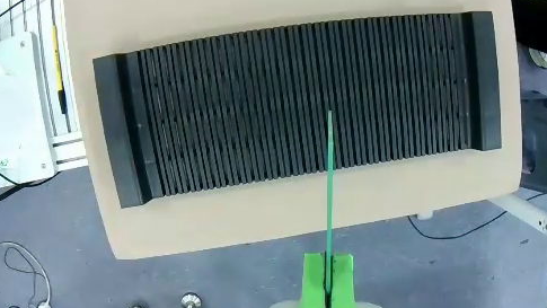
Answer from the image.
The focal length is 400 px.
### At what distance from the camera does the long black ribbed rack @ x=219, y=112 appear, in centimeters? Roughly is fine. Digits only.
46

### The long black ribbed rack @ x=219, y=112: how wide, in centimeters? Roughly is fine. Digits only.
18

